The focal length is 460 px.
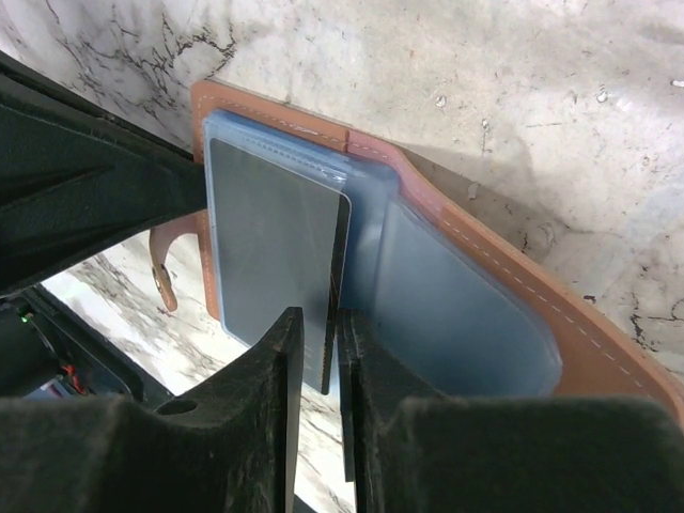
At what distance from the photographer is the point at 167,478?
0.044 m

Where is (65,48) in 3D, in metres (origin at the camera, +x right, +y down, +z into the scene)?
(-0.109, -0.082, 0.181)

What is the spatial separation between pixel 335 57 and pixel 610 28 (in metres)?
0.064

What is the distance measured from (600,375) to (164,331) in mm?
214

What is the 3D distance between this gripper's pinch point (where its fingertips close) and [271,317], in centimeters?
2.6

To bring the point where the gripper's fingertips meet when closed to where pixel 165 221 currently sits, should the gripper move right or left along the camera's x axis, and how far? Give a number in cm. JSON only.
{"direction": "left", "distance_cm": 5.4}

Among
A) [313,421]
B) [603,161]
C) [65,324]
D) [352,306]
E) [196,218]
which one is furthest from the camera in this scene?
[65,324]

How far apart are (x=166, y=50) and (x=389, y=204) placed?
0.310ft

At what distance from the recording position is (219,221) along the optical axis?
0.520ft

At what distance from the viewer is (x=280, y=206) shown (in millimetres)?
139

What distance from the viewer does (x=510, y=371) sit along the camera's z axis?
0.124 metres

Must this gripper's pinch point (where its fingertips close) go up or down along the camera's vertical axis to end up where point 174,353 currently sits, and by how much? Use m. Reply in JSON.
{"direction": "down", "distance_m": 0.035}

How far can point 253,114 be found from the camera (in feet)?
0.467

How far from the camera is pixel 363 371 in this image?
0.091 metres

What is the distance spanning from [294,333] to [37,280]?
8.2 cm

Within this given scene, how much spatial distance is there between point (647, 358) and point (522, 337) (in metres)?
0.028

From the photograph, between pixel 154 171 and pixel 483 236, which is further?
pixel 154 171

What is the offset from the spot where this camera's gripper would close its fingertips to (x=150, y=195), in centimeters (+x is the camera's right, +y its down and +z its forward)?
(-5.6, -3.9, 0.1)

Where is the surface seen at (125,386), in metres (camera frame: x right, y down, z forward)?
(-0.144, 0.086, 0.306)

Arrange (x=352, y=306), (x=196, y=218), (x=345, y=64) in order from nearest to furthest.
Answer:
(x=345, y=64), (x=352, y=306), (x=196, y=218)

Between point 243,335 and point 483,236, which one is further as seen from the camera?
point 243,335

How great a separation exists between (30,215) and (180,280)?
0.087 m

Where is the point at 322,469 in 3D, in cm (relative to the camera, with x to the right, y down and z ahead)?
(-1.0, 10.7, 23.1)

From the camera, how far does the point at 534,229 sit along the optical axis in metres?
0.114

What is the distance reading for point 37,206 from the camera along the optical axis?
13.6cm

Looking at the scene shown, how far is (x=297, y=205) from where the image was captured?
13.5 cm

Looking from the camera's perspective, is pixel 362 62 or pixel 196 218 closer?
pixel 362 62
